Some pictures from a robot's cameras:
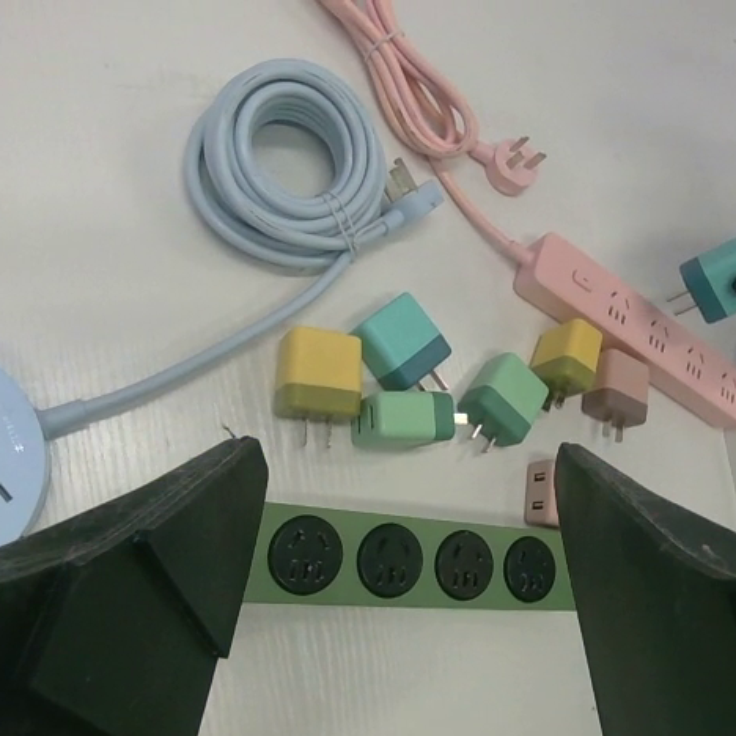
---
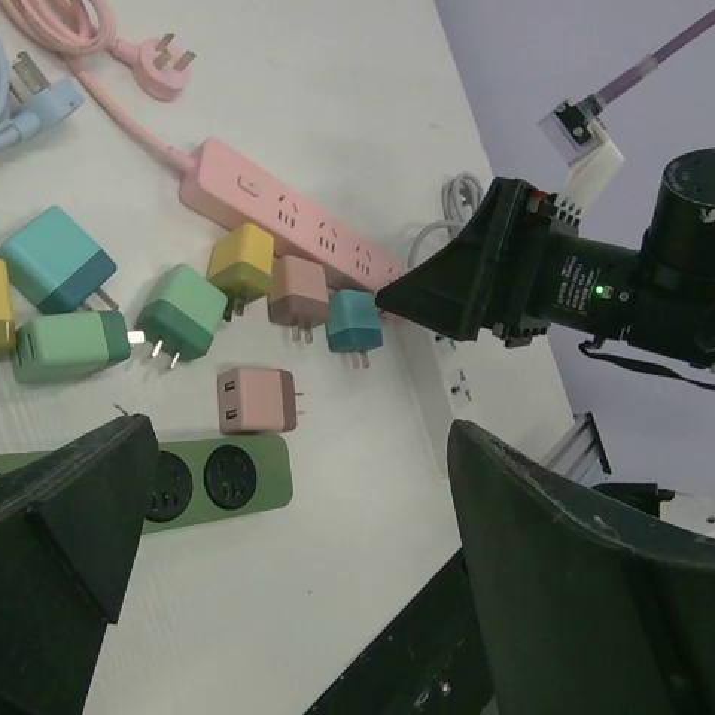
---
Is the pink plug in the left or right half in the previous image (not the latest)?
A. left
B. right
B
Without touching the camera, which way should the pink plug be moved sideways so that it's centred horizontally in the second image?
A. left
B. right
B
